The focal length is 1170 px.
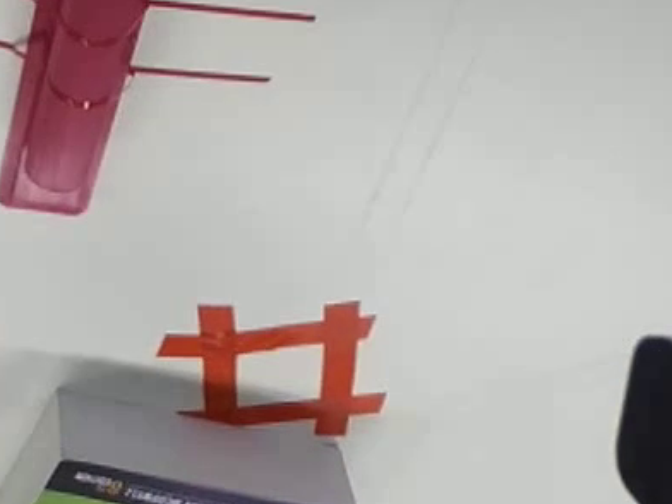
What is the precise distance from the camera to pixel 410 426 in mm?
708

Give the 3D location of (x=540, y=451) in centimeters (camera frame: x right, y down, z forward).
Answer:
(11.6, 11.9, 74.7)

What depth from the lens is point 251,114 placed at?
1.707 ft

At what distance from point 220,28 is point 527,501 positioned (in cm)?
42.2

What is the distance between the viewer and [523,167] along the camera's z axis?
0.58m

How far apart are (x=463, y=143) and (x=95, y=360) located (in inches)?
8.62

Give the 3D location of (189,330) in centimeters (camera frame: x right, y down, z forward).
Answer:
(-7.7, 4.1, 61.3)

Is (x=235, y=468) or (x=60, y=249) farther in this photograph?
(x=235, y=468)

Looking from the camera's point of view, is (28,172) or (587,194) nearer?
(28,172)

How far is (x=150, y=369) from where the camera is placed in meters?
0.63

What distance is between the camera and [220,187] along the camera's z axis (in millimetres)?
548

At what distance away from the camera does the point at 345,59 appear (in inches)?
20.09

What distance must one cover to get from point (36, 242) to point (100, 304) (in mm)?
54

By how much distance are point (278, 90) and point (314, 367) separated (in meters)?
0.19

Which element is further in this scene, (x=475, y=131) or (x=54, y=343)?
(x=54, y=343)

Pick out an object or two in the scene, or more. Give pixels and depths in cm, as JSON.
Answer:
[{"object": "red tape square", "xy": [280, 366], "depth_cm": 64.7}, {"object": "pink holder", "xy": [81, 107], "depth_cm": 46.5}]

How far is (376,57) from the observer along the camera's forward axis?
0.51m

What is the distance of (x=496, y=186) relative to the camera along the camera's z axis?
582 millimetres
